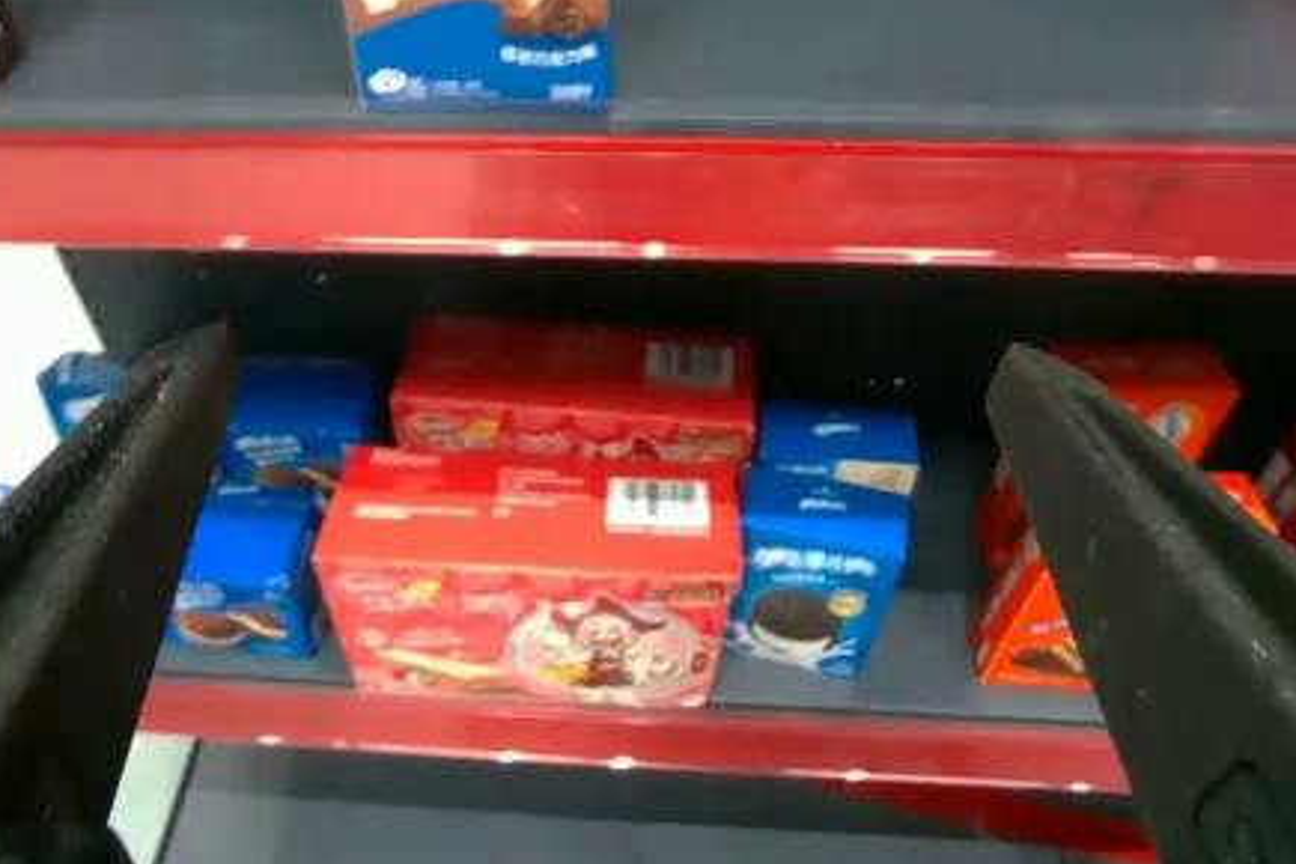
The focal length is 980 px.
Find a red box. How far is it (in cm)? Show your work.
Position in the image: (525, 573)
Opposite edges: (316, 567), (733, 588)
Apparent size = √((733 - 316)² + (588 - 567)²) = 418 px
True size ≈ 24.9 cm
Distance = focal length × true size / apparent size = 980 × 24.9 / 418 = 58.4 cm
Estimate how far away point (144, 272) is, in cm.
77.2
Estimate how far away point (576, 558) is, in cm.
57.9
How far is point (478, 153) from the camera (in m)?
0.35
